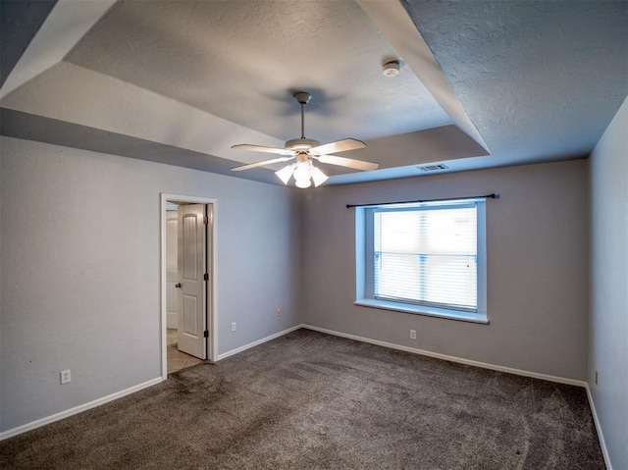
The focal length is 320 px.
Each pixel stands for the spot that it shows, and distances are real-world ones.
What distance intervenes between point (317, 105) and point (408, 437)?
280 centimetres

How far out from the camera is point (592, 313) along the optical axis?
118 inches

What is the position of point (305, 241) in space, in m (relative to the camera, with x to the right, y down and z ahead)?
(-0.14, 0.12, 5.39)

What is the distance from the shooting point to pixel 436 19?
106 cm

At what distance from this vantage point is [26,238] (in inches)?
101

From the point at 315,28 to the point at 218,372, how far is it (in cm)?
355

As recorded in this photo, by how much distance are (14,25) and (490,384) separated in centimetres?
433

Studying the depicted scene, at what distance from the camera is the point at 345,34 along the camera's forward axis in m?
1.77

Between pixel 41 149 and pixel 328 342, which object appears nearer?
pixel 41 149

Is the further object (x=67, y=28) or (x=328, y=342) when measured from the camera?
(x=328, y=342)

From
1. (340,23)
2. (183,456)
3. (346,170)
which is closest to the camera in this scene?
(340,23)

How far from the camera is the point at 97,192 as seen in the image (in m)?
2.99

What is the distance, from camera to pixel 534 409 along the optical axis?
284 cm

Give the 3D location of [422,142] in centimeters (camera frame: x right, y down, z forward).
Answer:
(115, -98, 337)

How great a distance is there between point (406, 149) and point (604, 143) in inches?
64.5

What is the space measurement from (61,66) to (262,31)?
139 centimetres

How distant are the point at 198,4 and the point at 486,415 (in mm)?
3609

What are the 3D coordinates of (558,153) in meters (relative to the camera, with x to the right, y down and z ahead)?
(2.34, -0.78, 3.03)

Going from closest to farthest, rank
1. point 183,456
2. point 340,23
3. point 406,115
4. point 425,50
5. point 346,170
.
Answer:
point 425,50 < point 340,23 < point 183,456 < point 406,115 < point 346,170

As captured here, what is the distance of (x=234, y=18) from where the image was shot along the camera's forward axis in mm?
1631

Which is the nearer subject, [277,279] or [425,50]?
[425,50]

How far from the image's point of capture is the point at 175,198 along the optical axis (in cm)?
361

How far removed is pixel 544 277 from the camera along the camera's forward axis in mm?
3432
